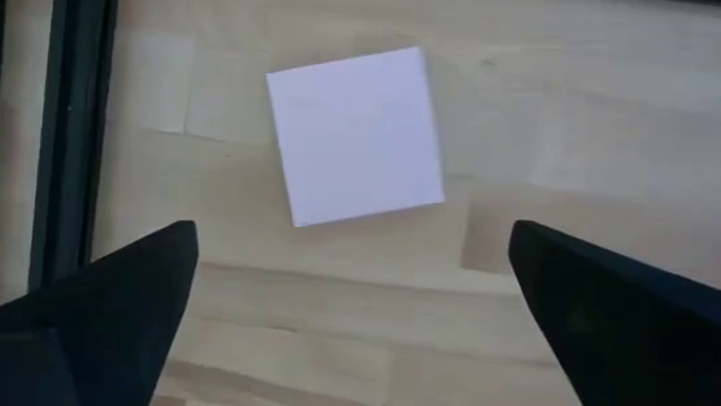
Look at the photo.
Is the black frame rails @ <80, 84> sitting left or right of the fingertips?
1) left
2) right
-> 1
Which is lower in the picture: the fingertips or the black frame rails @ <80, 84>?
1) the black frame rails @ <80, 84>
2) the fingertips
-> 2
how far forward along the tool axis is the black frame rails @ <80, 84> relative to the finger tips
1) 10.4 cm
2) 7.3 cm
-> 1
